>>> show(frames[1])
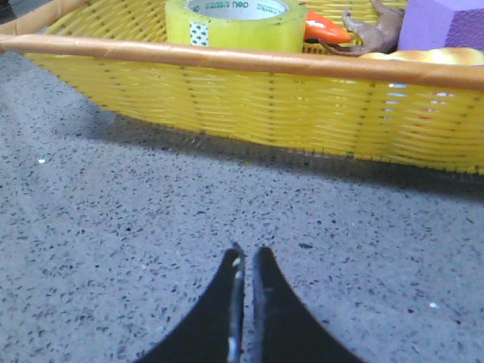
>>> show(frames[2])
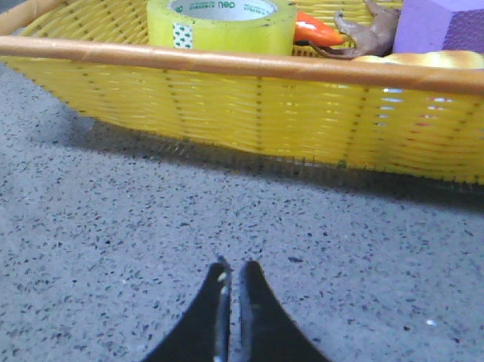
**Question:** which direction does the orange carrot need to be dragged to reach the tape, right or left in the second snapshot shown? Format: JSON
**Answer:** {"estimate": "left"}

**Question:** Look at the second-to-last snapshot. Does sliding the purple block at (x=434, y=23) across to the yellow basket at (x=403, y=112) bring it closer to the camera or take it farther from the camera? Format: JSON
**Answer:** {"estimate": "closer"}

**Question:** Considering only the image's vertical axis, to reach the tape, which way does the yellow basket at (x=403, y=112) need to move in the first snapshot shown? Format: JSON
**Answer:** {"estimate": "up"}

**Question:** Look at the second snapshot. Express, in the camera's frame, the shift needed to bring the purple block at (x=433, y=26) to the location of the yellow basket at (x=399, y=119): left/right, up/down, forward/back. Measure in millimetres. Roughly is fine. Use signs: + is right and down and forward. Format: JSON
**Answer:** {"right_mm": -71, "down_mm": 85, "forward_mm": -110}

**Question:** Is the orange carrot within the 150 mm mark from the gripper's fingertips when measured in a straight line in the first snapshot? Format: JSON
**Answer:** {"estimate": false}

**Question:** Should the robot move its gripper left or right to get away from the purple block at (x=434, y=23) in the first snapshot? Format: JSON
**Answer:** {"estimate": "left"}

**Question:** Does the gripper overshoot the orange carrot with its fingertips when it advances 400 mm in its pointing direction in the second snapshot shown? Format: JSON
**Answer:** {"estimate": true}

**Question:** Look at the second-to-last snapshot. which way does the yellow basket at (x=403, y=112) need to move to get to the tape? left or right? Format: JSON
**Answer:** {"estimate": "left"}

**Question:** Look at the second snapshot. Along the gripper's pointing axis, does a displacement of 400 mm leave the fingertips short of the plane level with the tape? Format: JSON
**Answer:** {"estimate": false}

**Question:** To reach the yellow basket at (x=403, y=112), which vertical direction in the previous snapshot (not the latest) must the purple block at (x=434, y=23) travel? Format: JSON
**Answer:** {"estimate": "down"}

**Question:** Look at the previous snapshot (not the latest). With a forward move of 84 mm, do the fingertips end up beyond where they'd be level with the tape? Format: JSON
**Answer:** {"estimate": false}

